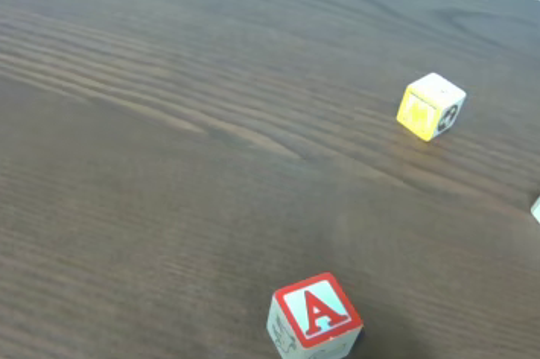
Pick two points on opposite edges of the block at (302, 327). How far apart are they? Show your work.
Real size ≈ 3.8 cm
Opposite edges: (274, 341), (351, 303)
Size in pixels = √((351 - 274)² + (341 - 303)²) = 86 px
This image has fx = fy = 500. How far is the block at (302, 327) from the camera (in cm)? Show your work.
Distance = focal length × real size / size in pixels = 500 × 3.8 / 86 = 22.1 cm
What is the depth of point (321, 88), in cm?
36.0
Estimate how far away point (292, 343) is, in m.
0.207
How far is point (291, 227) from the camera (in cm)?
27.5
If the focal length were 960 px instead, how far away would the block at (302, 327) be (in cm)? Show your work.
Distance = focal length × real size / size in pixels = 960 × 3.8 / 86 = 42.4 cm
